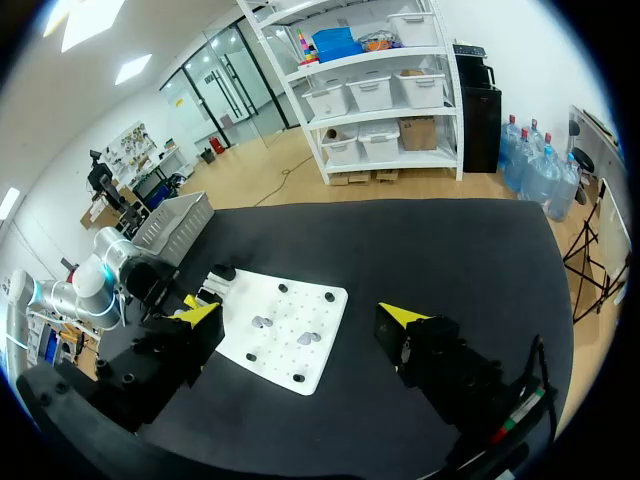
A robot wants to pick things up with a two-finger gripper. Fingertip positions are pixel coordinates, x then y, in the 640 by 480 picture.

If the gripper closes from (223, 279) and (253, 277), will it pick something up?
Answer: No

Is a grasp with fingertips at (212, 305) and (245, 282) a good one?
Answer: No

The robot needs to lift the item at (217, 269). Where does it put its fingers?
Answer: [[215, 277], [242, 272]]

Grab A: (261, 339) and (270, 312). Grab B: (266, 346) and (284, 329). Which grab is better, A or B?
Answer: A

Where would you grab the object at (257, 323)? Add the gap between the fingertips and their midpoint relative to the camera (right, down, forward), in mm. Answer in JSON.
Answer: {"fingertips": [[256, 332], [274, 317]], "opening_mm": 37, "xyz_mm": [-62, 135, 287]}

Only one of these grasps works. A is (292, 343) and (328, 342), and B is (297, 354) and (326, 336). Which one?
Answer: A

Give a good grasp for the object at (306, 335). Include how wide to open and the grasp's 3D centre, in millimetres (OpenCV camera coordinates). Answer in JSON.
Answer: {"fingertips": [[291, 336], [331, 346]], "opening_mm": 59, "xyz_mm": [5, 142, 251]}

